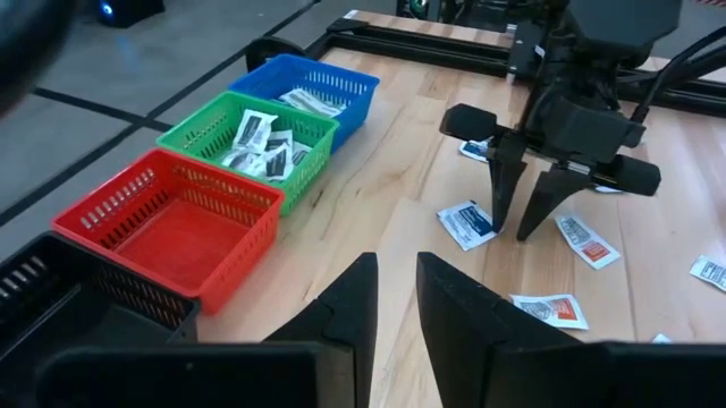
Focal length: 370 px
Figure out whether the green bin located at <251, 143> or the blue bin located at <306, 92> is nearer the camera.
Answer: the green bin
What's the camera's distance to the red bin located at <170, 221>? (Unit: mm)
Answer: around 359mm
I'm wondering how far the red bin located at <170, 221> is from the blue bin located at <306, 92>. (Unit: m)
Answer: around 0.242m
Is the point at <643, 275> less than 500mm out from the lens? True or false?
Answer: true
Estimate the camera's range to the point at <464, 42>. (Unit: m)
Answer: around 0.637m
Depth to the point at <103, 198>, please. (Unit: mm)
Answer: around 315mm
